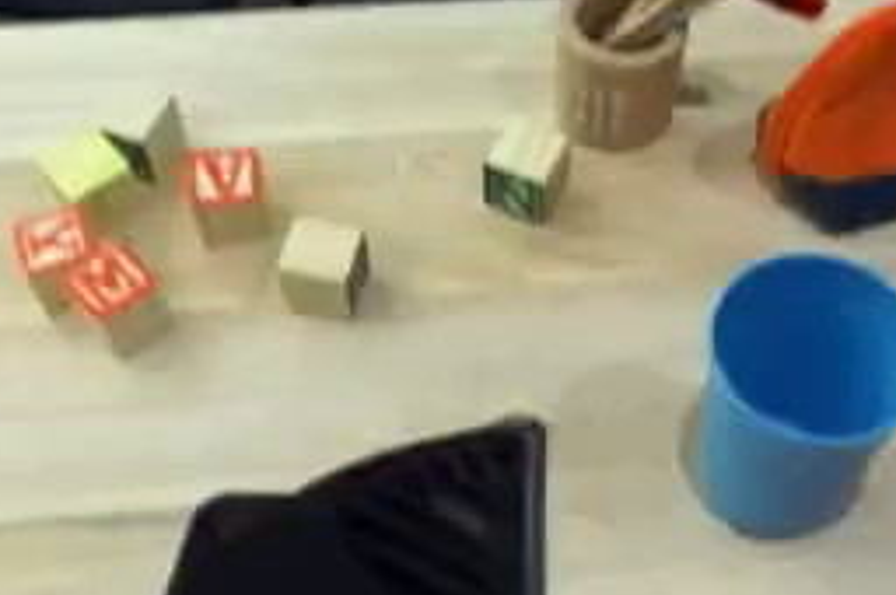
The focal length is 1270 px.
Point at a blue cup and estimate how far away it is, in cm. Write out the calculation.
Pixel: (803, 393)
Edges: (783, 537), (837, 258)
Size in the image = √((837 - 783)² + (537 - 258)²) = 284 px
Actual size ≈ 11.1 cm
Depth = focal length × actual size / size in the image = 1270 × 11.1 / 284 = 49.6 cm
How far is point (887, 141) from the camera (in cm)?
56.1
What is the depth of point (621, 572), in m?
0.498
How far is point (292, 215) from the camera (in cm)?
58.3
